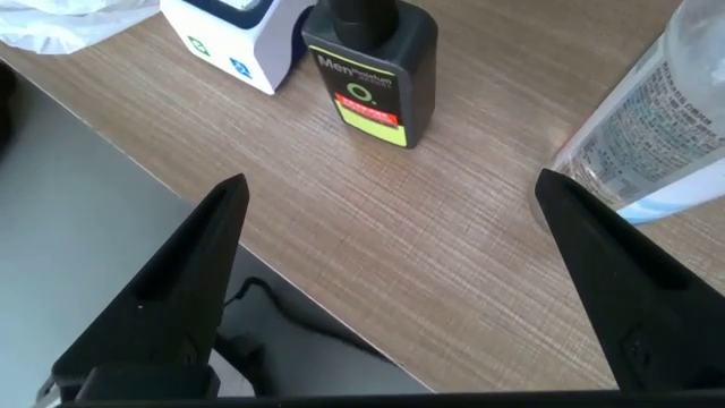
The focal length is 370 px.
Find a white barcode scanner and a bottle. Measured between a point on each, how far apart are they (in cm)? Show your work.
White barcode scanner: at (240, 33), depth ≈ 24.2 cm
Bottle: at (370, 37), depth ≈ 16.7 cm
Difference in the image plane ≈ 9.1 cm
Depth difference = 24.2 − 16.7 = 7.5 cm
Distance = √(difference in the image plane² + depth difference²) = √(9.1² + 7.5²) = 11.8 cm
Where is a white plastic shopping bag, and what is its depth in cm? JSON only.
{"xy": [47, 26], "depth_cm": 31.3}
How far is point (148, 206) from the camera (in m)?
1.07
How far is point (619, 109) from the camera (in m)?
0.12
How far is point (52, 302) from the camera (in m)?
1.07
